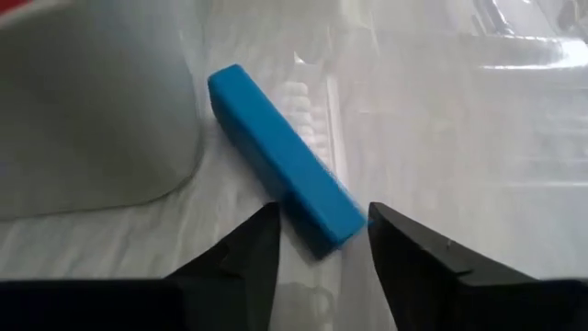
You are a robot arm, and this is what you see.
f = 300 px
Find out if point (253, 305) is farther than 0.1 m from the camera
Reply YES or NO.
NO
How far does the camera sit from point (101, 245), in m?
0.104 m
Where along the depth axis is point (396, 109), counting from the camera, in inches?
5.6 in
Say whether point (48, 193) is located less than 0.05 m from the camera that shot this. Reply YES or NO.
NO
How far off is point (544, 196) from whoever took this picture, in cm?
12.9 cm
